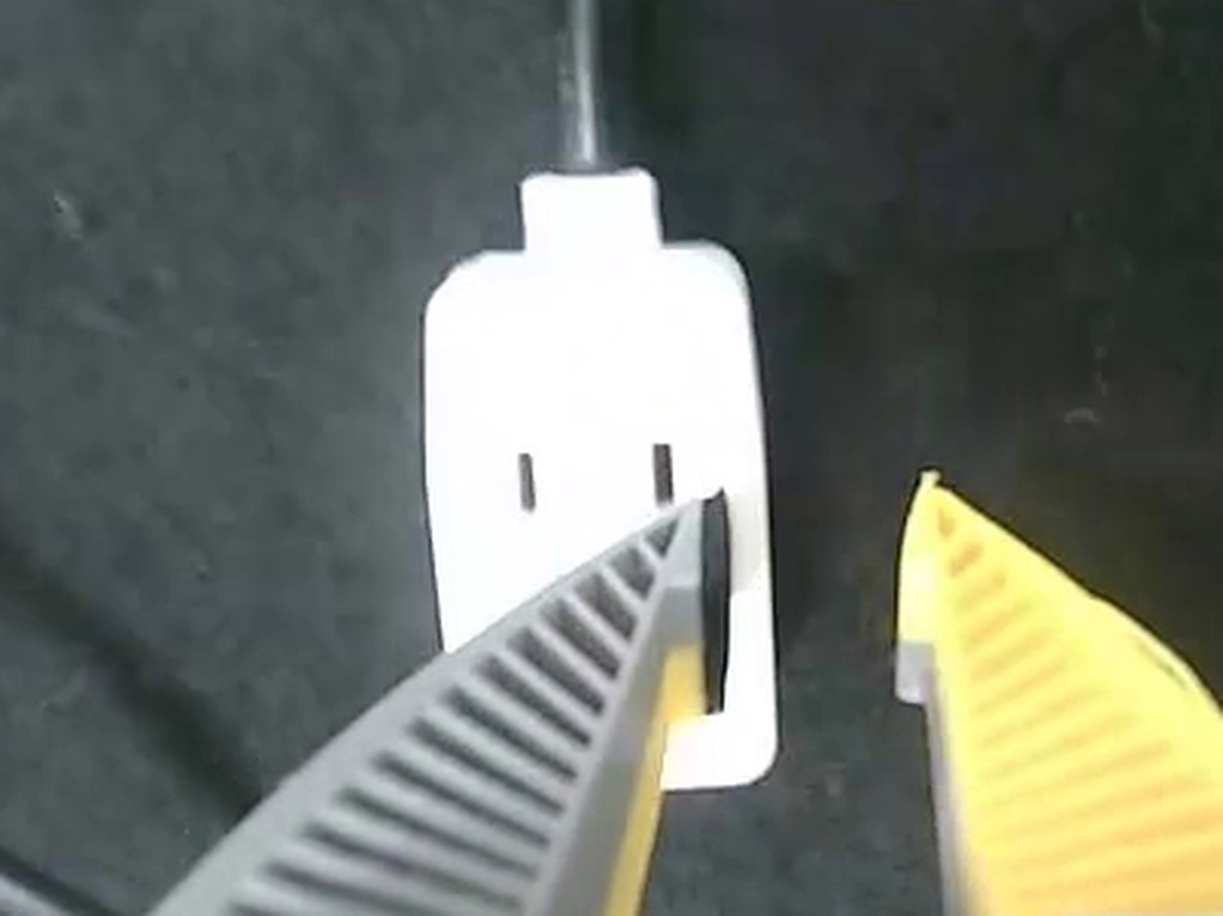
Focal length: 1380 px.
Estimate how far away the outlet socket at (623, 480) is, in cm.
12.2
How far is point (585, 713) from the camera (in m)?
0.10
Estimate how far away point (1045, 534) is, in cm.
13.4
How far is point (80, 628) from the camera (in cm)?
13.9
